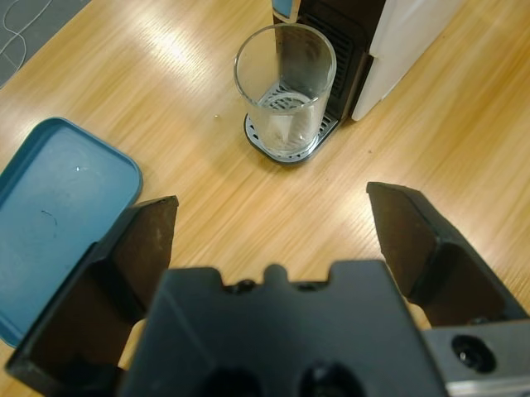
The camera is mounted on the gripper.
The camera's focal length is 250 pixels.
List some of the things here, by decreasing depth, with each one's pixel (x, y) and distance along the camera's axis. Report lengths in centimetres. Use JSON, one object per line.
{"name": "blue plastic tray", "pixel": [65, 188], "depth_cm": 28.9}
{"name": "clear drinking glass", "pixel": [285, 73], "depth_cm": 23.8}
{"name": "black coffee machine", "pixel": [375, 43], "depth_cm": 16.0}

